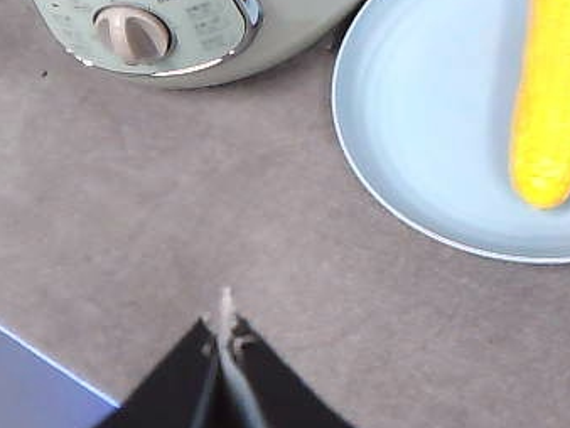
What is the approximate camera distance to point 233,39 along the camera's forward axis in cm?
38.9

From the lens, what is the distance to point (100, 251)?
42.5 centimetres

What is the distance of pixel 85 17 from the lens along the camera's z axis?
38.2 centimetres

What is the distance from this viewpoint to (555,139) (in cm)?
35.1

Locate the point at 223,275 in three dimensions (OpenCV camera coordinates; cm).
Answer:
(-3.2, 3.3, 40.0)

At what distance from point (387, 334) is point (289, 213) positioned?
0.083 meters

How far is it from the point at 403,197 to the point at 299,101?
91 millimetres

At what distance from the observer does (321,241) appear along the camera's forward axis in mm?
394

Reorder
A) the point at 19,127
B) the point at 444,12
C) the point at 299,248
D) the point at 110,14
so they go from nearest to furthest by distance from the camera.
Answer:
the point at 110,14 → the point at 299,248 → the point at 444,12 → the point at 19,127

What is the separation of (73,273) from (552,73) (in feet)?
0.883

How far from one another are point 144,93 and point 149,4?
0.107m

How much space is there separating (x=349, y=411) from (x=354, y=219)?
9.6 centimetres

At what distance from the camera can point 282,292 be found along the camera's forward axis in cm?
38.8

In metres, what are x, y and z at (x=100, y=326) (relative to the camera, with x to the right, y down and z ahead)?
(-0.099, 0.061, 0.405)

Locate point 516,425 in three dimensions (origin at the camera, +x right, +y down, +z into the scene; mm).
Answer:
(98, 90, 337)

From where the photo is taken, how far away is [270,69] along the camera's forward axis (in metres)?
0.449

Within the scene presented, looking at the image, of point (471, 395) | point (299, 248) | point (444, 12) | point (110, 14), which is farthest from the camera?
point (444, 12)

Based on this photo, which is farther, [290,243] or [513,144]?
[290,243]

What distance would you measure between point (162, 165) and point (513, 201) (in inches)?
7.58

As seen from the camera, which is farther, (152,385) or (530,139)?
(530,139)

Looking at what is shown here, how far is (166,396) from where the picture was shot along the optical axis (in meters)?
0.098

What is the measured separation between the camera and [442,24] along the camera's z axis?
0.427m

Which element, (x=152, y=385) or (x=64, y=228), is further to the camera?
(x=64, y=228)
